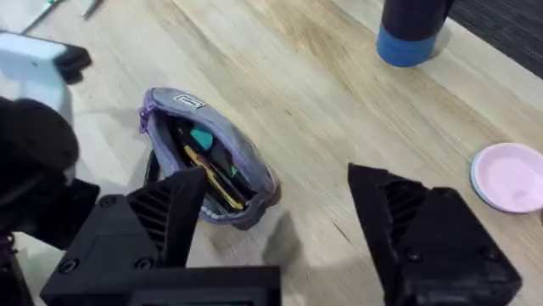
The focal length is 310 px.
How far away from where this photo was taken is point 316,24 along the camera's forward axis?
478mm

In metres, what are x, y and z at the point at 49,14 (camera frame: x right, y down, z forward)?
(-0.440, -0.261, 0.604)

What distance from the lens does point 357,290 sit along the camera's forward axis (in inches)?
13.91

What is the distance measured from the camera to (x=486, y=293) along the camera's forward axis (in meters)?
0.099

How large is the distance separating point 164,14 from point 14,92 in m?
0.303

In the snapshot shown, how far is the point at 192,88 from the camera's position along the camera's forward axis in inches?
19.09

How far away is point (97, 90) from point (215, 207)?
0.328 metres

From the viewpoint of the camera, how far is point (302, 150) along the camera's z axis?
1.374 feet

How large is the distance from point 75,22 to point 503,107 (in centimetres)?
71.3

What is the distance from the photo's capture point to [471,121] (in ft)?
1.272

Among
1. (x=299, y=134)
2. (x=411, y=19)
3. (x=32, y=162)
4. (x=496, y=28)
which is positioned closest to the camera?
(x=32, y=162)

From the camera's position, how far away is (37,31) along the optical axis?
59.4 centimetres

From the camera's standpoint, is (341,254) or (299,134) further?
(299,134)

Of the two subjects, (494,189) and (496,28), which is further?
(496,28)

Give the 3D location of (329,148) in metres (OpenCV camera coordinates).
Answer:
(0.072, 0.000, 0.412)

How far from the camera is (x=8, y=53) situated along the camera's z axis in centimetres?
25.6

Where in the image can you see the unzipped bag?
(208, 161)

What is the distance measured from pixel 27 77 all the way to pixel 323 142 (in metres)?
0.320
